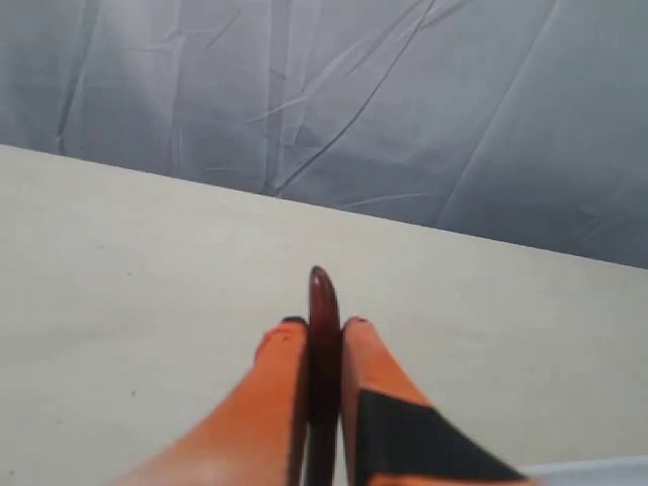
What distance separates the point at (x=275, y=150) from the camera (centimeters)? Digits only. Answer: 65.8
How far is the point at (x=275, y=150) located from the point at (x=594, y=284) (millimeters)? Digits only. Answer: 431
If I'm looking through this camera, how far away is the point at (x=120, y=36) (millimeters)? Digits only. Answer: 545
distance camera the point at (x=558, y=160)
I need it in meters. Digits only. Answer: 0.686
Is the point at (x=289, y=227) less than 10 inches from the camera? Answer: No.
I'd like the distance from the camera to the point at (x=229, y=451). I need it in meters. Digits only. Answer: 0.065
